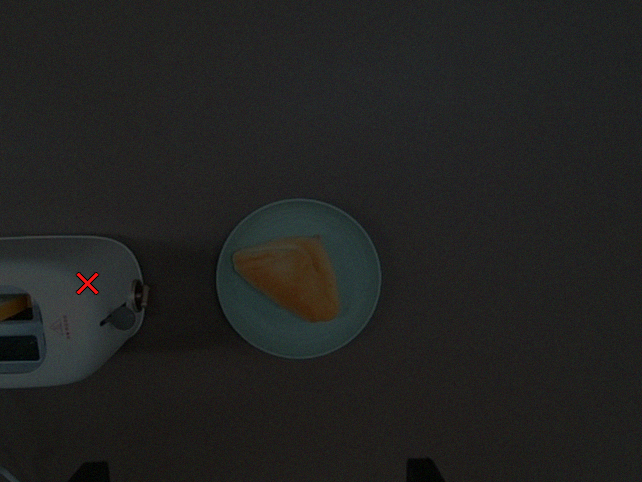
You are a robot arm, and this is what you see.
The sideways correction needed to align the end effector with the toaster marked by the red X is 19.2 centimeters to the left.
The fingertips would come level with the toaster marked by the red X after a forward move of 33.3 centimeters.
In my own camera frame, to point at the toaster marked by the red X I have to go up.
